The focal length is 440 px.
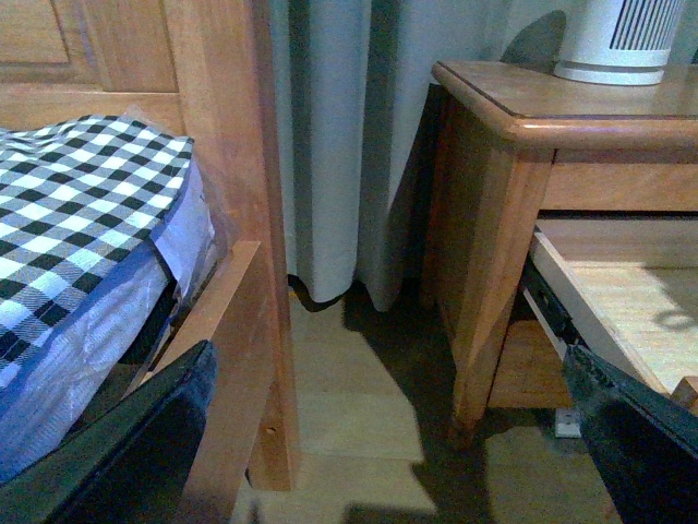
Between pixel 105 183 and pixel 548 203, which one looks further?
pixel 548 203

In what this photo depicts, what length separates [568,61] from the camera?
57.3 cm

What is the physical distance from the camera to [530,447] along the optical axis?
0.657m

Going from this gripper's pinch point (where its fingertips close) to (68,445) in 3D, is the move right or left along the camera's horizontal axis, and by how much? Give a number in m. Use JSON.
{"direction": "left", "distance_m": 0.053}

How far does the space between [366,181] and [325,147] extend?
11.9cm

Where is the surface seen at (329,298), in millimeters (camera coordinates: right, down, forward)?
(-40, 64, 927)

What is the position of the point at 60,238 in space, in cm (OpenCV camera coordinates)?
(-14.4, -1.5, 21.6)

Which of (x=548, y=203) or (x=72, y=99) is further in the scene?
(x=548, y=203)

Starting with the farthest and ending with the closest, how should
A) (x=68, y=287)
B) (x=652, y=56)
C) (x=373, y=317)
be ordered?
(x=373, y=317) → (x=652, y=56) → (x=68, y=287)

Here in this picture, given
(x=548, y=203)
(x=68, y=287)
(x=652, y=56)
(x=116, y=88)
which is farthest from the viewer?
(x=652, y=56)

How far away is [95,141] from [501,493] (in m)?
0.630

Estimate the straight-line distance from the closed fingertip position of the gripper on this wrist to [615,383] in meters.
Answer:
0.047

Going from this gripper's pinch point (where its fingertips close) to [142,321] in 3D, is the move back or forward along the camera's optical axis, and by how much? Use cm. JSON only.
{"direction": "forward", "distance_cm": 14.6}

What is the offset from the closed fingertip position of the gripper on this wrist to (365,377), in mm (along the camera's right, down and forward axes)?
(22, 171, 671)

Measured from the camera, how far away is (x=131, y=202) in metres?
0.257

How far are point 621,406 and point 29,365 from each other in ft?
0.705

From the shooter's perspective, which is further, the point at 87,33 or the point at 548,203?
the point at 548,203

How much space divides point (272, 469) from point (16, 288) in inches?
18.38

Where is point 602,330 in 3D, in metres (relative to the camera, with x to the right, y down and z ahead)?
(0.181, 0.044, 0.307)

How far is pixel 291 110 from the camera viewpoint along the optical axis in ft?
2.407

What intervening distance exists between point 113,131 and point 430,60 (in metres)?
0.528

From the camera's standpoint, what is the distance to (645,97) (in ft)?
1.491

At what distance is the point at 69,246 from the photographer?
0.214 meters

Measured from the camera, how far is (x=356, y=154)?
30.32 inches

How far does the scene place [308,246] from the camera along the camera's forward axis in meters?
0.872

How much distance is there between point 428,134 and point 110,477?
778 mm

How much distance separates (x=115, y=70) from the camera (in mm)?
320
